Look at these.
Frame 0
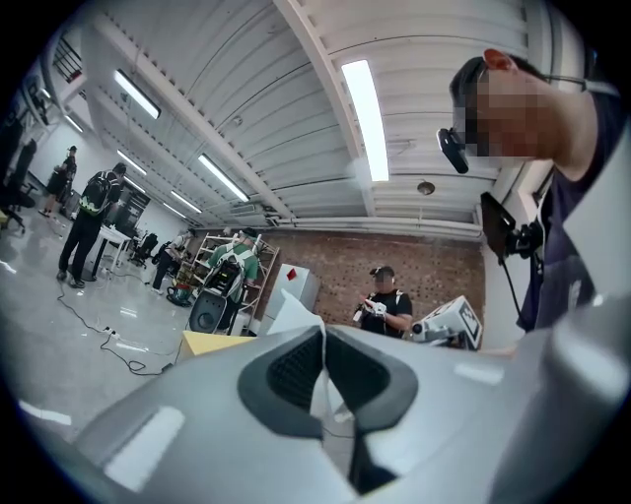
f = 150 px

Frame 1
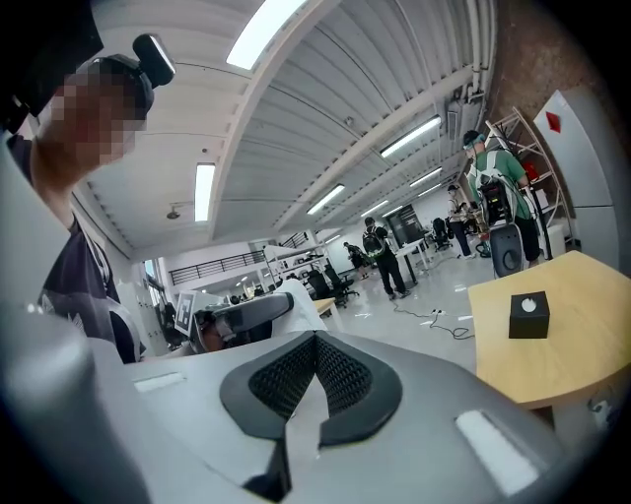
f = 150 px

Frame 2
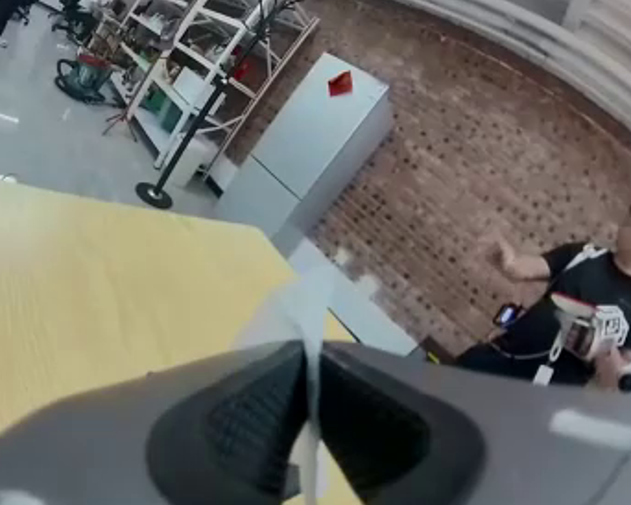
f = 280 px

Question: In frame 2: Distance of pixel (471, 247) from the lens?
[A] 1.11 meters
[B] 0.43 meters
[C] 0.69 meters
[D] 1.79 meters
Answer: D

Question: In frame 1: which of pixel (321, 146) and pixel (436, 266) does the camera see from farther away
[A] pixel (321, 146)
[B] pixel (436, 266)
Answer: B

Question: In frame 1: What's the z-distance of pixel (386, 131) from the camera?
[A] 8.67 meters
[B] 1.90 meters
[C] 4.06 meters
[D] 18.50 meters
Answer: B

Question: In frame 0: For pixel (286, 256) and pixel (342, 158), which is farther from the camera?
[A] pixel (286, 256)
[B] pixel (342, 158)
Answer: A

